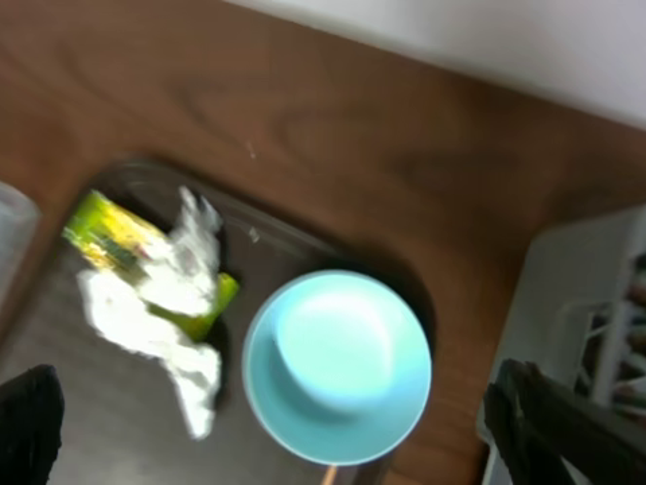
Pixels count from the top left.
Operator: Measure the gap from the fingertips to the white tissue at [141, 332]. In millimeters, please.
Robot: 231mm
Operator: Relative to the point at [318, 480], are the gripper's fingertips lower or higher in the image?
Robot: higher
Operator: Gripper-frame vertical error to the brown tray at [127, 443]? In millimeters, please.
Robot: down 195mm
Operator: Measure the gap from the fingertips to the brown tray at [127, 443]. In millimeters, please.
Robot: 269mm
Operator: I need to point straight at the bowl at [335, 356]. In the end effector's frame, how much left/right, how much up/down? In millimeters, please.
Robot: right 49mm and down 140mm
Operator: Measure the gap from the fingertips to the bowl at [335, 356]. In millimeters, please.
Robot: 238mm
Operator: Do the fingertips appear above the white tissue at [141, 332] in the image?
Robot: no
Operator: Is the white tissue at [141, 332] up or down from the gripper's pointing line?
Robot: down
